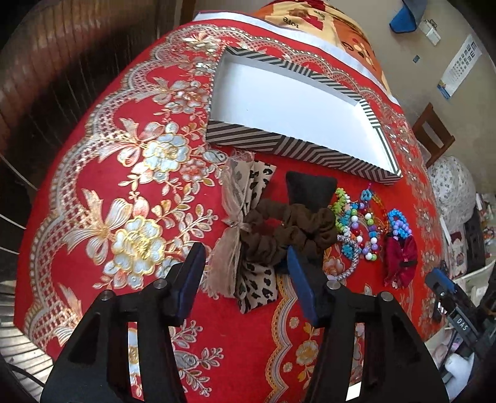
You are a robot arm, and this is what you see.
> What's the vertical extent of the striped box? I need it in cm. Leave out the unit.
3.4
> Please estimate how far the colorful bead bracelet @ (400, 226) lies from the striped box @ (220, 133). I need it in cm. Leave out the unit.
30.5
